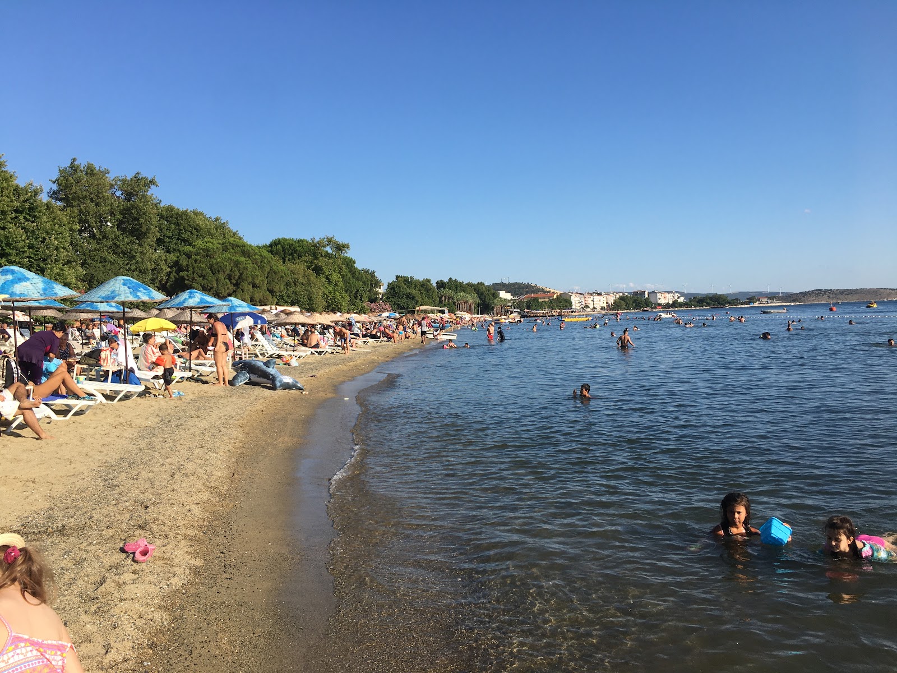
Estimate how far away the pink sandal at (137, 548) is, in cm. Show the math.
Opposite edges: (126, 542), (146, 561)
Actual span ~ 26.6 cm
Span in pixels = sqrt((146 - 126)**2 + (561 - 542)**2) = 28 px
Focal length ~ 570 px
Distance from the camera = focal length * actual span / span in pixels = 570 * 26.6 / 28 = 541.5 cm
